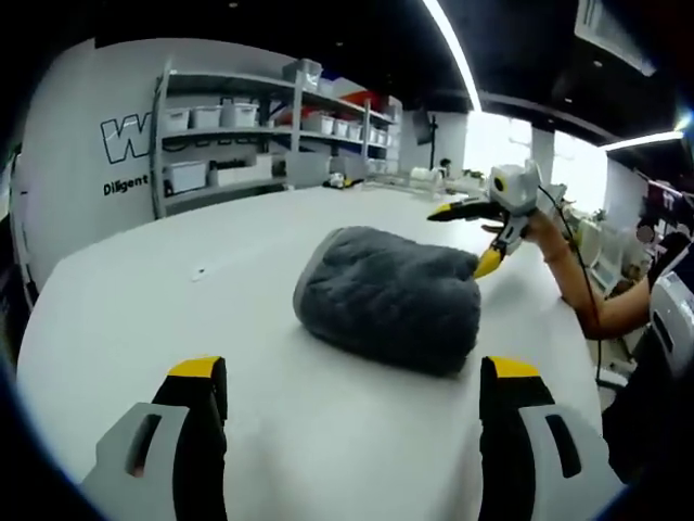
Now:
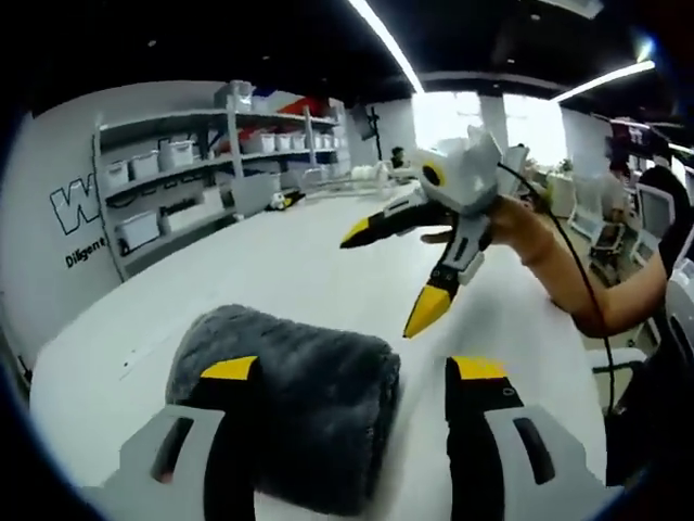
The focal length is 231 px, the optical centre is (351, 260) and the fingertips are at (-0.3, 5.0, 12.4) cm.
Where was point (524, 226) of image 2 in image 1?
[549, 232]
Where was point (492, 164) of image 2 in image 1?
[535, 185]
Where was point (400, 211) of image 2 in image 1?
[472, 203]
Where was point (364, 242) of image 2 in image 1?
[445, 219]
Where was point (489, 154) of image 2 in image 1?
[534, 179]
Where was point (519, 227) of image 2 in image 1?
[546, 232]
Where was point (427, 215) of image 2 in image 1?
[488, 211]
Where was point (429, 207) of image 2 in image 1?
[491, 206]
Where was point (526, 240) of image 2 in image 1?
[549, 242]
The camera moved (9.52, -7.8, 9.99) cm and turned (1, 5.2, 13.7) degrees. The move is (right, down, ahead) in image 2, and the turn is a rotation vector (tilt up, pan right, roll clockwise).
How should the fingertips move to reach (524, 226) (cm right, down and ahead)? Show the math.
Match in image 1: (549, 232)
Lens distortion: too large to triangulate
Estimated depth ≈ 21.9 cm
Right of the camera ≈ 20.8 cm
Down from the camera ≈ -4.1 cm
Offset = (right, down, depth) - fingertips = (20.8, -4.1, 21.9) - (-0.3, 5.0, 12.4) = (21.1, -9.1, 9.5) cm
Would closing now pinch that exact spot? no
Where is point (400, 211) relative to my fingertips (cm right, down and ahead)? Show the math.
Match in image 1: (472, 203)
Lens distortion: too large to triangulate
Estimated depth ≈ 26.5 cm
Right of the camera ≈ 5.8 cm
Down from the camera ≈ -5.8 cm
Offset = (right, down, depth) - fingertips = (5.8, -5.8, 26.5) - (-0.3, 5.0, 12.4) = (6.1, -10.8, 14.1) cm
Would closing now pinch that exact spot? no
